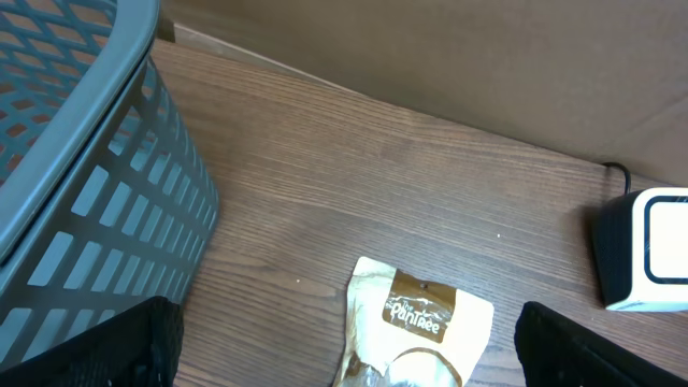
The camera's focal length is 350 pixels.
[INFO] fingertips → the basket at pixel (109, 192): 16.0 cm.
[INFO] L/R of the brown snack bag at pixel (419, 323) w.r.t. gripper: Right.
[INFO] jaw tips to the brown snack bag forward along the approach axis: 19.2 cm.
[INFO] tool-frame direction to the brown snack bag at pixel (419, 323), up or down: Down.
